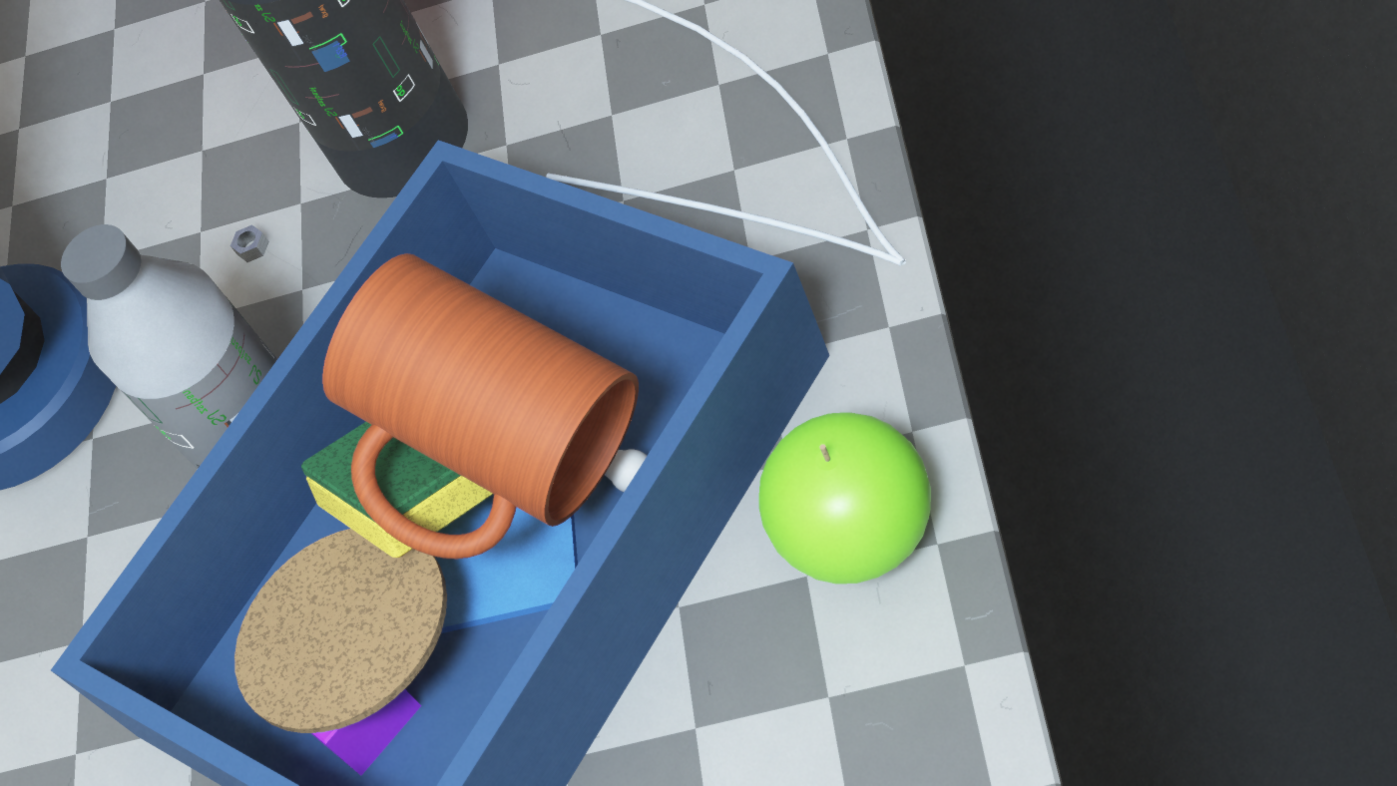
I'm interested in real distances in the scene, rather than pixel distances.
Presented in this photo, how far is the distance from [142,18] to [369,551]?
1.480 ft

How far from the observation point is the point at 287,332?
3.310ft

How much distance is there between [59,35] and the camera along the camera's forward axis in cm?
117.8

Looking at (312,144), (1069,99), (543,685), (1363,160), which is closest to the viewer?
(543,685)

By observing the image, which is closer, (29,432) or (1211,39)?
(29,432)

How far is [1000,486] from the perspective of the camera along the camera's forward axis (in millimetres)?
1628

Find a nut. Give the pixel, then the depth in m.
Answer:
(244,239), 1.045 m

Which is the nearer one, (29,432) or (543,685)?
(543,685)

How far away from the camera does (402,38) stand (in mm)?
976

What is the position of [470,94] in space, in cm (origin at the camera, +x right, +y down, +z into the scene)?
(-12.2, -16.0, 106.2)

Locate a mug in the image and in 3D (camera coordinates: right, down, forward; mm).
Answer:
(473, 400), at (-91, 3, 804)

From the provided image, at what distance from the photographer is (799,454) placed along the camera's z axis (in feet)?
2.67

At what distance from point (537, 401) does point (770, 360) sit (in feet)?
0.39

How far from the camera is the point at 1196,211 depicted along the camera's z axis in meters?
1.72

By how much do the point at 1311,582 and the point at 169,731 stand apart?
3.212ft

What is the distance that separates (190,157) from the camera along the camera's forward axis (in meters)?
1.09

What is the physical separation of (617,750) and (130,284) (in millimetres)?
285

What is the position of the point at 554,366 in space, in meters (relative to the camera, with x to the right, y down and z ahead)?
(-0.059, -0.011, 0.807)

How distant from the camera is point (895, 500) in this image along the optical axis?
803mm
